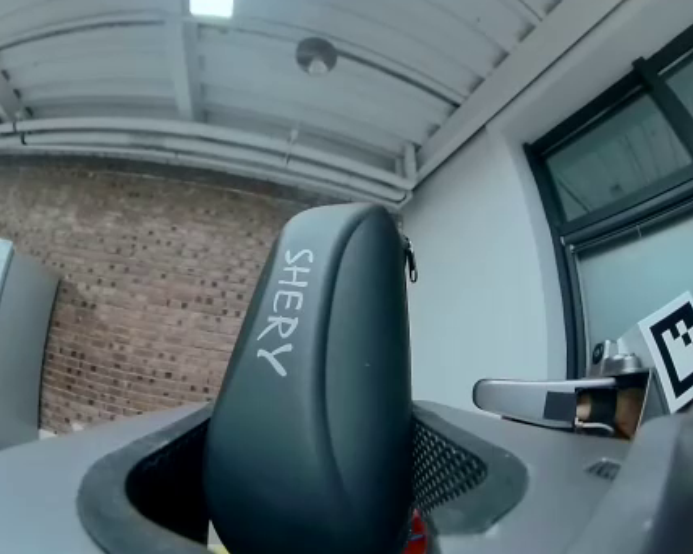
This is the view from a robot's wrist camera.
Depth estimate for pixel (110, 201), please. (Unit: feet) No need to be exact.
4
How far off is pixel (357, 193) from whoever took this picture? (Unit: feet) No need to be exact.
6
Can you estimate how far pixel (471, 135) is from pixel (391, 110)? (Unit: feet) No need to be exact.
2
